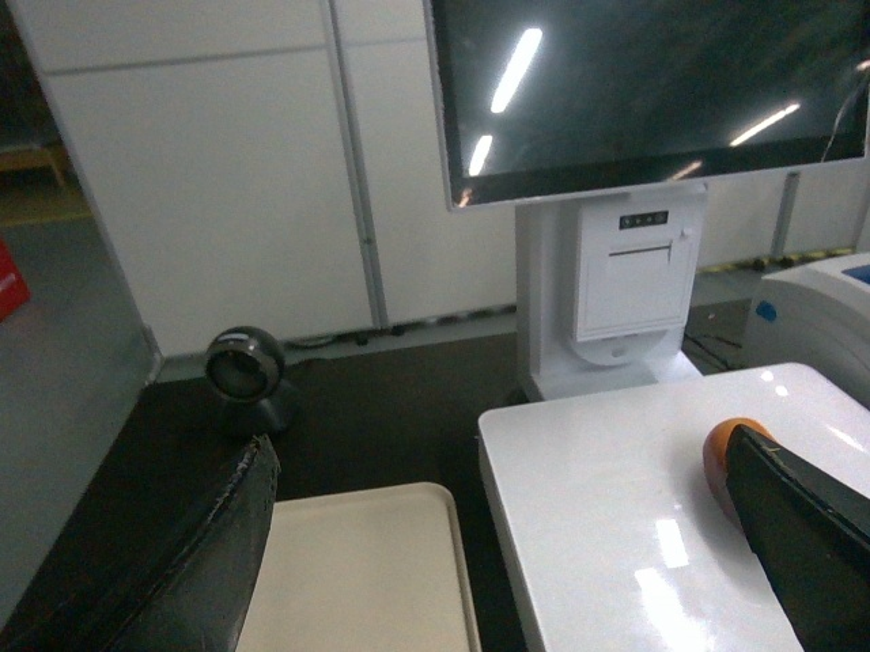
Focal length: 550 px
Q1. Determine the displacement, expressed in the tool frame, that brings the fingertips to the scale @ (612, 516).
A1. right: 12.0 cm; down: 26.8 cm; forward: 22.0 cm

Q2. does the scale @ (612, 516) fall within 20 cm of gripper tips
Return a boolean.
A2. false

